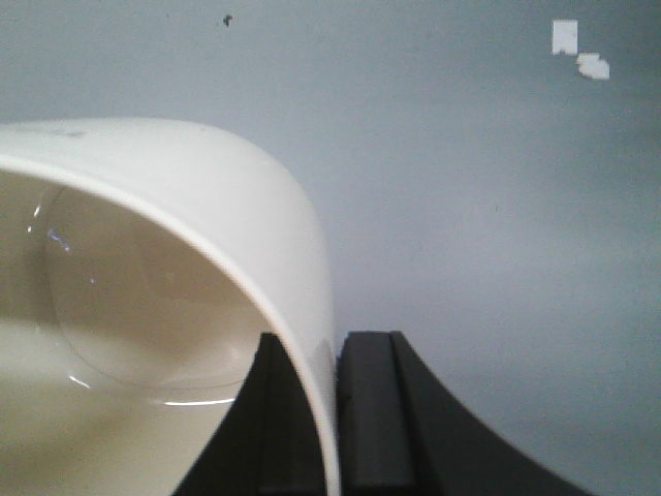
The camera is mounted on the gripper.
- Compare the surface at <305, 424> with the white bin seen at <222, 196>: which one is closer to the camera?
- the surface at <305, 424>
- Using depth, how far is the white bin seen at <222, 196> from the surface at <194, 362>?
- roughly 10.0 centimetres
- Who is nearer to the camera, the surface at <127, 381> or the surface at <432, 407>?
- the surface at <432, 407>
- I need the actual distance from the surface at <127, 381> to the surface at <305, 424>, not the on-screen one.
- roughly 13.8 centimetres
